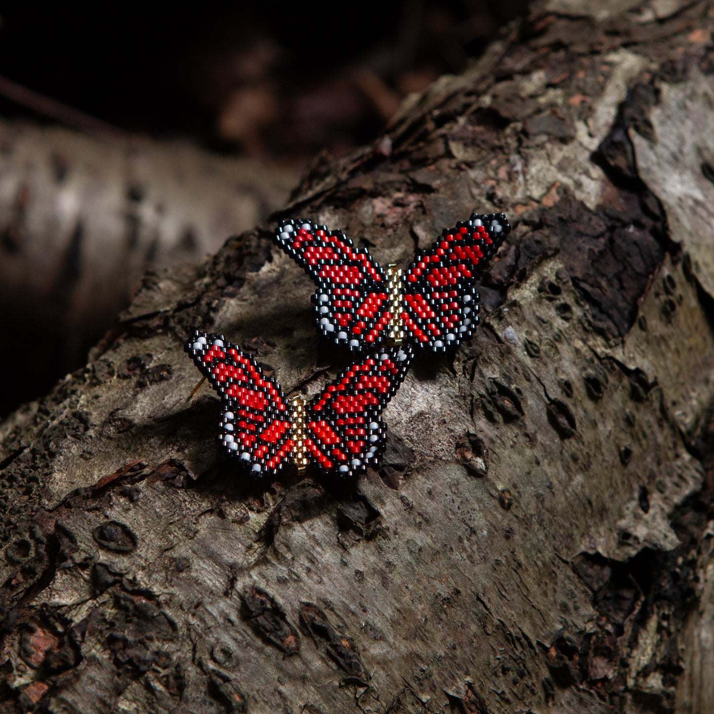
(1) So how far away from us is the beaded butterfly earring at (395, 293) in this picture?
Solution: 19.2 cm.
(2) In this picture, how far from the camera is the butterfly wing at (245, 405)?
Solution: 17.6 cm.
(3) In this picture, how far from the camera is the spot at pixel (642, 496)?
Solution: 19.5 cm.
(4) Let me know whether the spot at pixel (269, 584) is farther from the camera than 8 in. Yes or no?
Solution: No.
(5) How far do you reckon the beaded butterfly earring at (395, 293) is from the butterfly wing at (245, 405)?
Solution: 3.8 cm.
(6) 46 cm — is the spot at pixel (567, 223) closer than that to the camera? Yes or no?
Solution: Yes.
